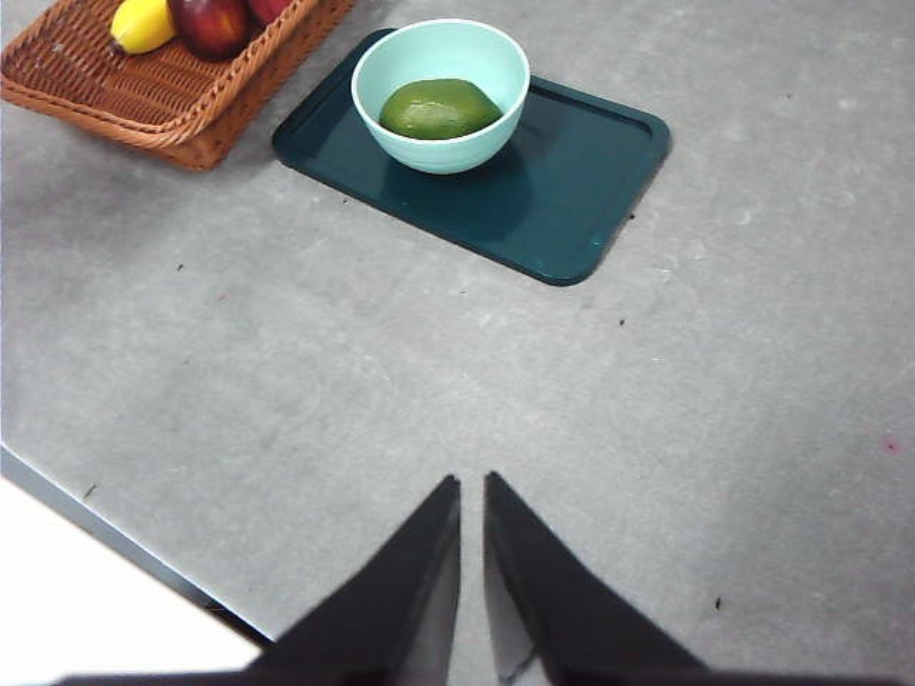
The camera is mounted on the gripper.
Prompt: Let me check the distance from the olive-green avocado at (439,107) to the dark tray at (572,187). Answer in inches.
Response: 4.3 in

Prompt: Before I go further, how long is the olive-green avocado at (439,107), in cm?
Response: 8.0 cm

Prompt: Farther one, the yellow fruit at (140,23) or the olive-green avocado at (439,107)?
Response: the yellow fruit

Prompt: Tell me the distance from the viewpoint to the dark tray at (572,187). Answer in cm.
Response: 46.0 cm

